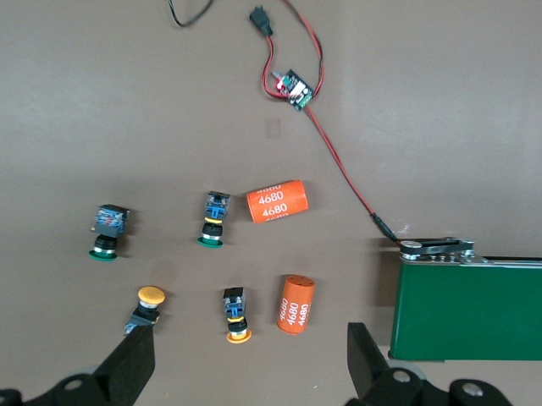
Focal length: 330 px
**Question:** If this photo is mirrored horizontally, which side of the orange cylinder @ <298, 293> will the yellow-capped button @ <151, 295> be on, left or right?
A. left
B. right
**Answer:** B.

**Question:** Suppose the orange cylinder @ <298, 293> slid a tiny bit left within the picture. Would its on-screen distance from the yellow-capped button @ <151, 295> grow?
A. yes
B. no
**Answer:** B.

